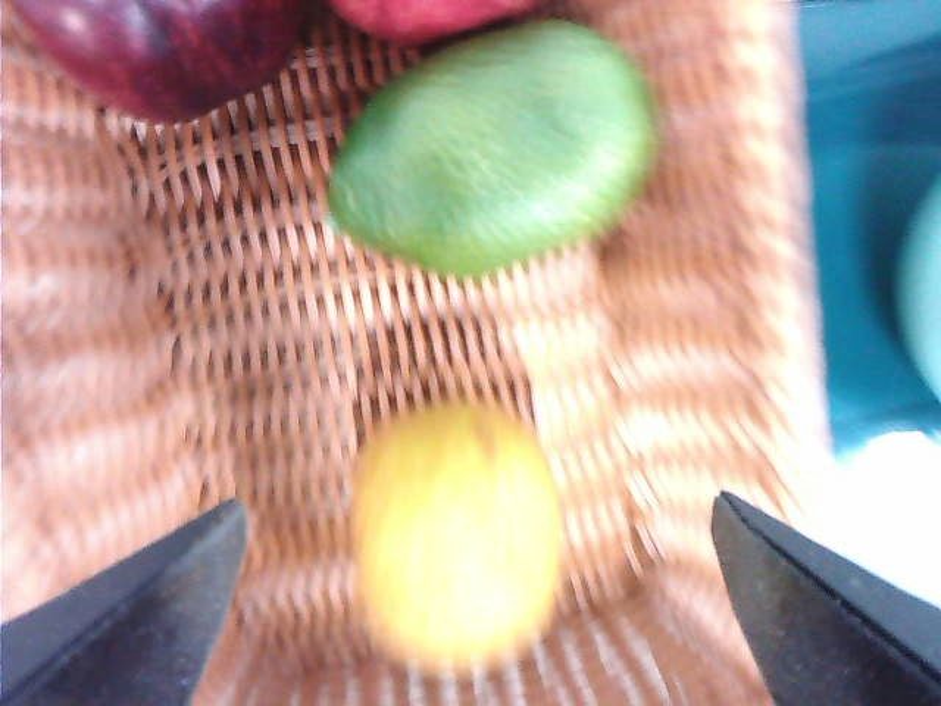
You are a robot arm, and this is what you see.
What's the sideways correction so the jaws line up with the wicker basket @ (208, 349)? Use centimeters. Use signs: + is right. -8.3
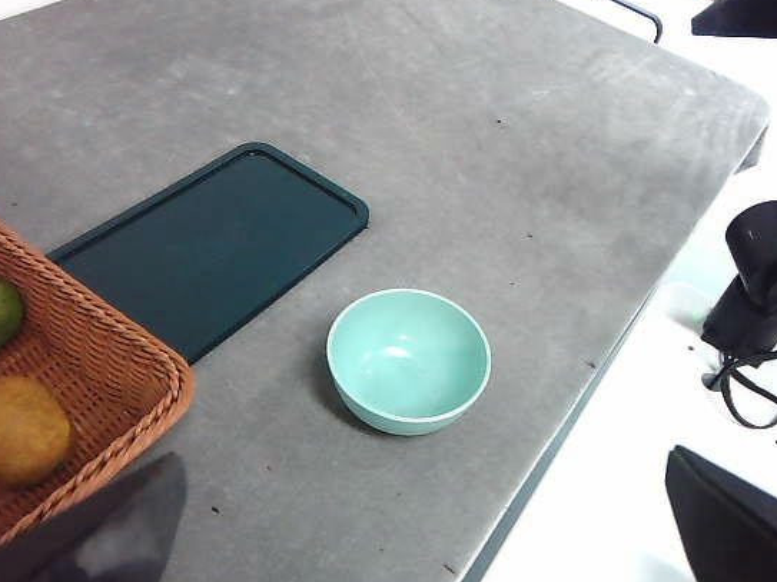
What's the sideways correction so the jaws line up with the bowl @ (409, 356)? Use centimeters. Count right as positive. -1.6
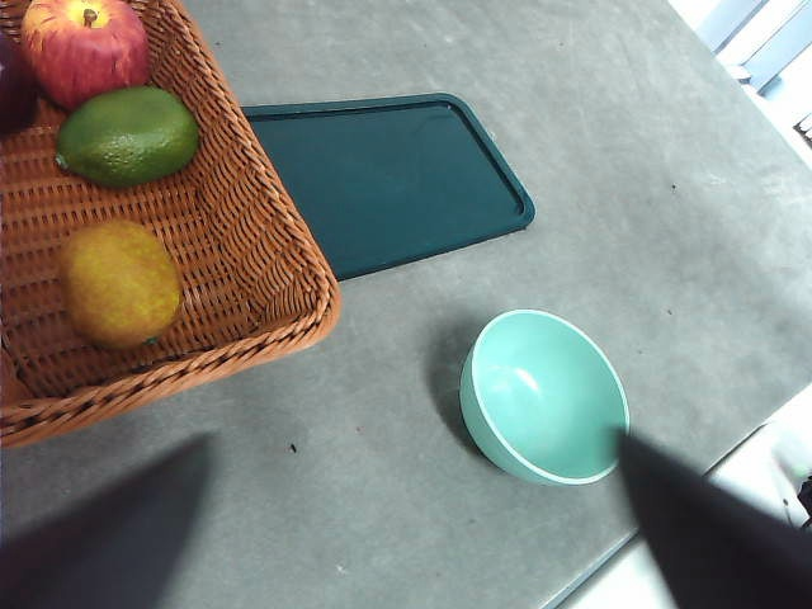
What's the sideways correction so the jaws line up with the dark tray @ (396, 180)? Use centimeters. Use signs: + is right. -1.7
